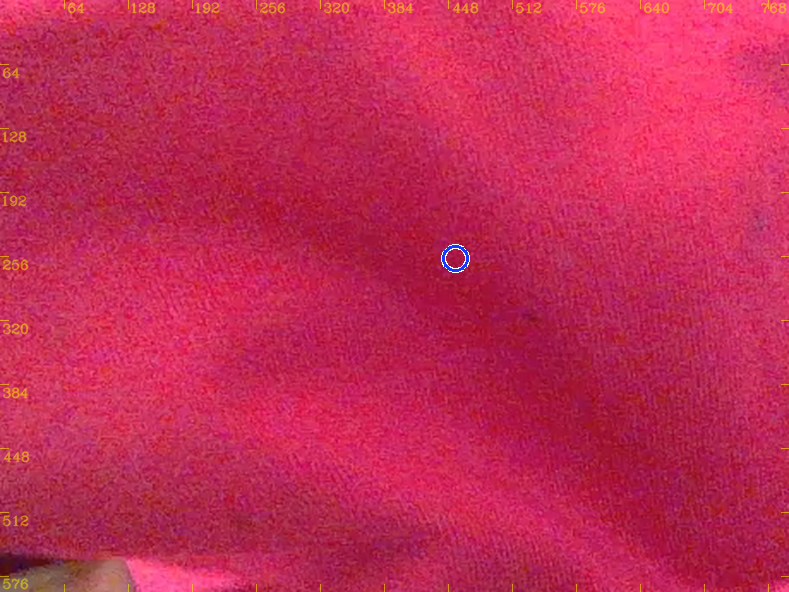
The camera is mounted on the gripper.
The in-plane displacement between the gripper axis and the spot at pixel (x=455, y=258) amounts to 0.002 meters to the left and 0.041 meters up.
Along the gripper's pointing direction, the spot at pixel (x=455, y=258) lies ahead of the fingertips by 0.017 meters.
